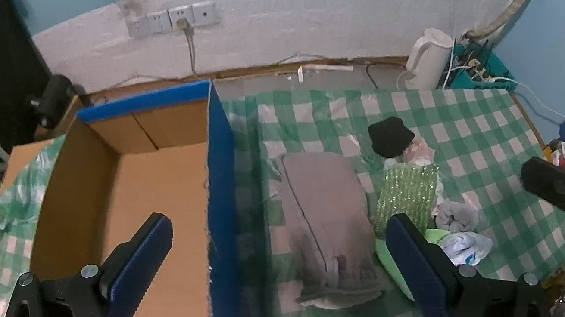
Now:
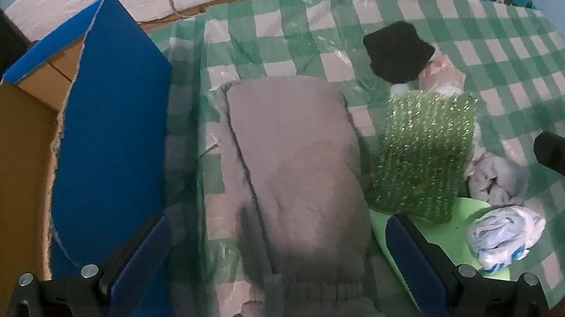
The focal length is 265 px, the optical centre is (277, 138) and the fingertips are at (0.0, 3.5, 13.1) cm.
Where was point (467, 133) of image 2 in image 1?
[432, 188]
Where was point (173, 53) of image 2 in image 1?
[233, 125]
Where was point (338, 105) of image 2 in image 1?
[351, 172]
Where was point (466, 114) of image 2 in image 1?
[431, 176]
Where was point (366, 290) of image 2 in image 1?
[376, 277]
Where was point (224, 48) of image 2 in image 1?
[274, 128]
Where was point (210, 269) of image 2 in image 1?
[274, 273]
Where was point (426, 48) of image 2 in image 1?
[409, 134]
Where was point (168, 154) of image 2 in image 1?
[238, 199]
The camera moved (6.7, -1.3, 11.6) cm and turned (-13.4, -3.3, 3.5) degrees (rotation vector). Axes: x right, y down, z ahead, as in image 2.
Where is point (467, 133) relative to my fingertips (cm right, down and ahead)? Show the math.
In image 1: (432, 188)
Lens distortion: too large to triangulate
Depth ≈ 15.7 cm
Right of the camera ≈ 13.9 cm
Down from the camera ≈ -0.4 cm
Offset = (right, down, depth) - fingertips = (13.9, -0.4, 15.7) - (0.0, 3.5, 13.1) = (13.9, -3.9, 2.6) cm
Between the fingers? no
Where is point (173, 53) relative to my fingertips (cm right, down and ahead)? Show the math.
In image 1: (233, 125)
Lens distortion: too large to triangulate
Depth ≈ 26.4 cm
Right of the camera ≈ -11.4 cm
Down from the camera ≈ -9.4 cm
Offset = (right, down, depth) - fingertips = (-11.4, -9.4, 26.4) - (0.0, 3.5, 13.1) = (-11.4, -12.9, 13.3) cm
Between the fingers? no
